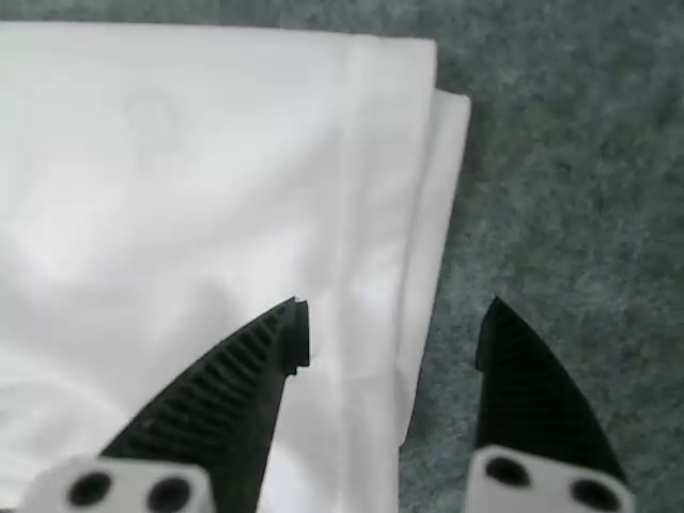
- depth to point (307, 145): 122 millimeters.
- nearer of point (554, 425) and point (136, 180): Point (554, 425).
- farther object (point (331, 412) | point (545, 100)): Point (331, 412).
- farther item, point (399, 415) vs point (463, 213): Point (399, 415).
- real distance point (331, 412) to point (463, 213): 71 millimeters.
